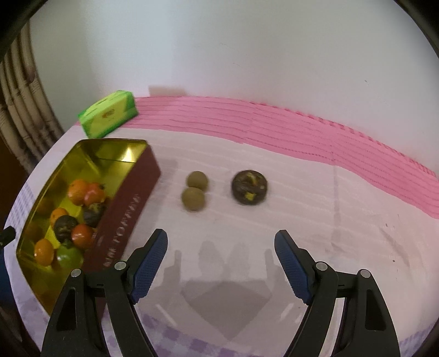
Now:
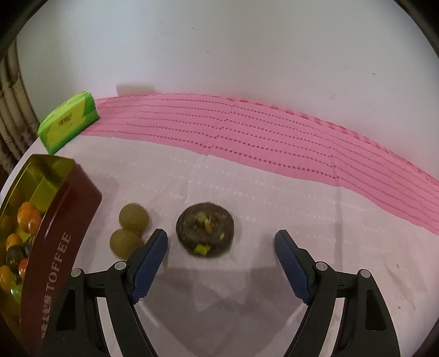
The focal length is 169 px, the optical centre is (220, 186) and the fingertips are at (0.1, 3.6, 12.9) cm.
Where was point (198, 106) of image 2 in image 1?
[228, 107]
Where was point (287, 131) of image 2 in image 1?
[297, 128]
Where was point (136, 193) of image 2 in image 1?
[193, 167]
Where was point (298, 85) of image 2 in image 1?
[305, 92]
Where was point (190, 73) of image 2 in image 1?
[219, 80]
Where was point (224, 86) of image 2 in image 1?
[246, 92]
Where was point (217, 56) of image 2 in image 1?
[241, 68]
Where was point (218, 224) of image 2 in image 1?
[260, 180]
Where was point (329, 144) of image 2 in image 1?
[329, 137]
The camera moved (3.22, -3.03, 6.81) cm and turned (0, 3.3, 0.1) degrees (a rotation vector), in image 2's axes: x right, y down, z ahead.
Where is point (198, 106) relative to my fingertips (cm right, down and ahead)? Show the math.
Match in image 1: (228, 107)
Lens distortion: too large to triangulate
Depth ≈ 24.2 cm
Right of the camera ≈ -3.4 cm
Down from the camera ≈ -12.4 cm
Offset = (right, down, depth) − fingertips = (-3.4, -12.4, 24.2) − (0.1, 3.6, 12.9) = (-3.5, -16.0, 11.3) cm
Between the fingers? no
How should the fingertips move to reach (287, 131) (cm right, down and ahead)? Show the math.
Match in image 1: (297, 128)
Lens distortion: too large to triangulate
Depth ≈ 20.5 cm
Right of the camera ≈ 8.9 cm
Down from the camera ≈ -7.2 cm
Offset = (right, down, depth) − fingertips = (8.9, -7.2, 20.5) − (0.1, 3.6, 12.9) = (8.8, -10.8, 7.6) cm
Between the fingers? no
